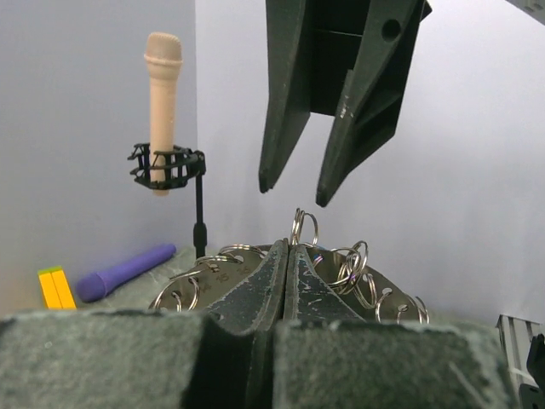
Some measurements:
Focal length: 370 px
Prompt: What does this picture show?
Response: It shows dark gripper jaws around a metal piece with many wire rings, with a beige microphone-shaped object in a black holder, a purple one lying down and yellow blocks against a pale wall.

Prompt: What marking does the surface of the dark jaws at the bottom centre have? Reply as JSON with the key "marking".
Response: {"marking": "light scuffs and specks"}

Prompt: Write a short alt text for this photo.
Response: Gripper jaws near a round metal piece hung with rings, with a beige microphone in a black stand behind.

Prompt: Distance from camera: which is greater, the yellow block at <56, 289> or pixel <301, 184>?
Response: Pixel <301, 184>

